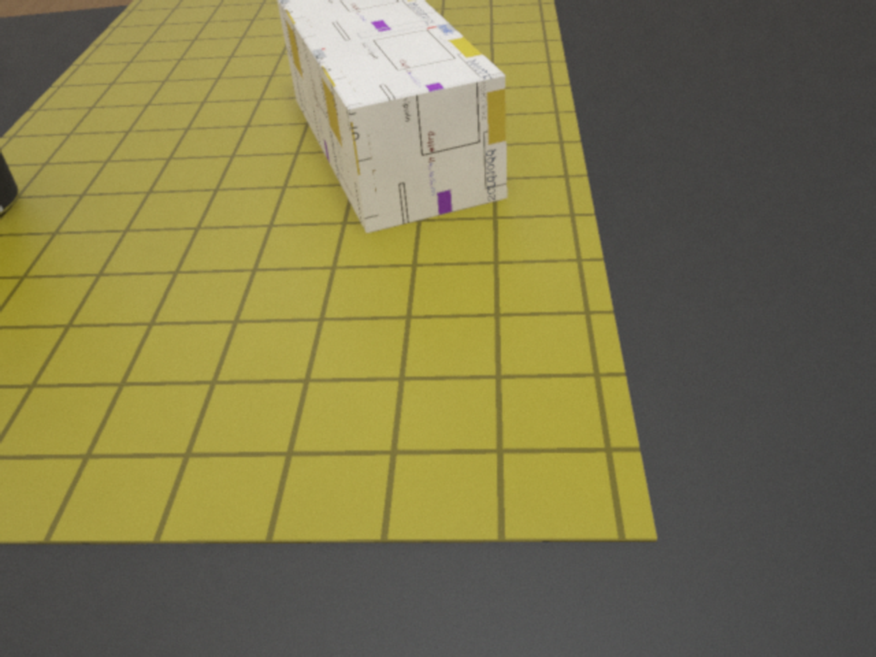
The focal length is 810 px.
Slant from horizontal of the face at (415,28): 0°
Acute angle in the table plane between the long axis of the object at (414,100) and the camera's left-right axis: 71°
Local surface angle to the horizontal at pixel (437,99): 90°
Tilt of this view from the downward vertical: 50°
